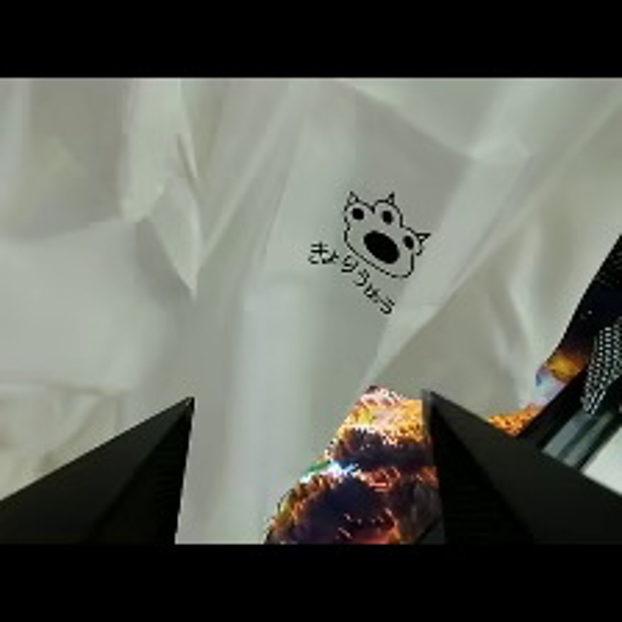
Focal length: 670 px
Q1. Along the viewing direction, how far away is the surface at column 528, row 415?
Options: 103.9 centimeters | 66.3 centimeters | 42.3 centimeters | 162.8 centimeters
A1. 66.3 centimeters

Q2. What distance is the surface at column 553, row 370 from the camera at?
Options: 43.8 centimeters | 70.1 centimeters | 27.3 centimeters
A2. 70.1 centimeters

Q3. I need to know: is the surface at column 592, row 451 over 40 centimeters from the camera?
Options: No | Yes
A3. Yes

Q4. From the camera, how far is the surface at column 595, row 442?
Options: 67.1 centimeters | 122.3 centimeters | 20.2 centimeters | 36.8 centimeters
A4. 67.1 centimeters

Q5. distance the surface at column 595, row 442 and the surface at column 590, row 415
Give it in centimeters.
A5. 3.0 centimeters

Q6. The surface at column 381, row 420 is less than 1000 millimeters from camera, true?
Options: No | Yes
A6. Yes

